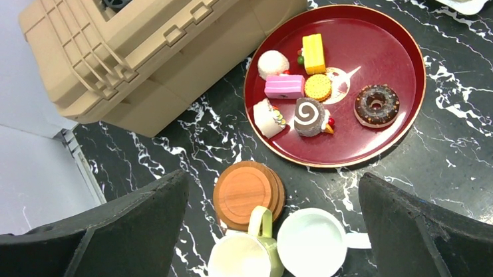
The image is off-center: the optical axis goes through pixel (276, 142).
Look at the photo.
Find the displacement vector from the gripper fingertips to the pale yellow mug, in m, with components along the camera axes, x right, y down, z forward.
(-0.036, 0.138, 0.203)

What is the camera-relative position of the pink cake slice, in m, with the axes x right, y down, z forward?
(0.014, -0.097, 0.494)

